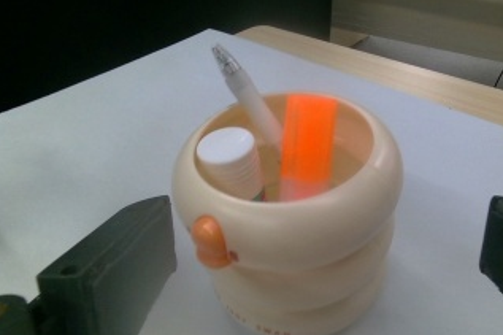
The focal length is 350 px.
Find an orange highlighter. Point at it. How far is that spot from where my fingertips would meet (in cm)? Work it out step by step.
Where the fingertips would meet: pixel (323, 207), depth: about 11.2 cm
Orange highlighter: pixel (311, 110), depth: about 15.9 cm
Forward = object depth - fingertip depth = 15.9 - 11.2 = 4.7 cm
Right of the fingertips: about -0.2 cm
Down from the fingertips: about -4.2 cm
Distance = sqrt(forward^2 + right^2 + down^2) = sqrt(4.7^2 + (-0.2)^2 + (-4.2)^2) = 6.3 cm
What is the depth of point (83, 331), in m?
0.060
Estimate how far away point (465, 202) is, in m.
0.241
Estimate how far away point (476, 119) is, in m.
0.310
